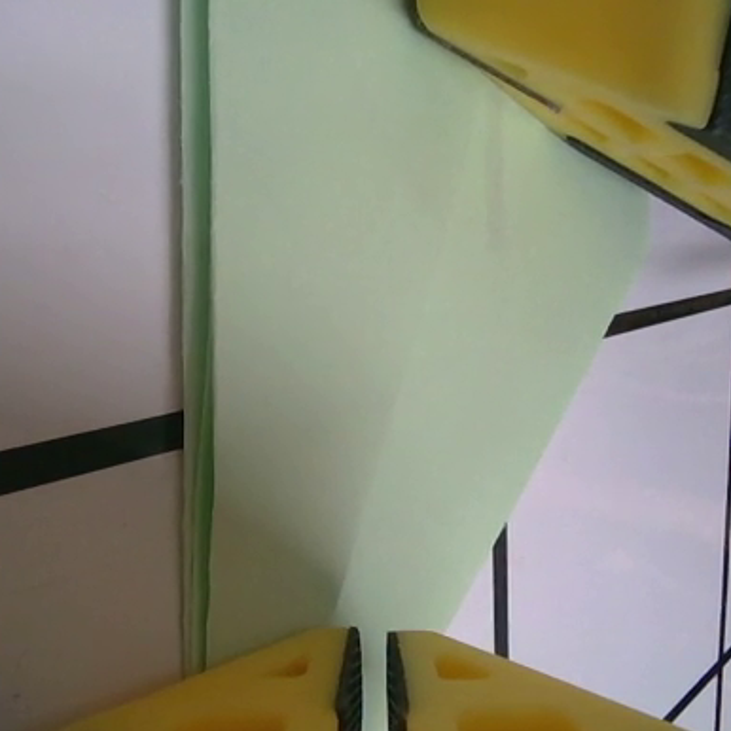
the pale mint-green paper sheet located at (x=423, y=273) approach depth from the jaw tips: 3 cm.
end effector line-up move for the pale mint-green paper sheet located at (x=423, y=273): 1 cm to the right; 4 cm up.
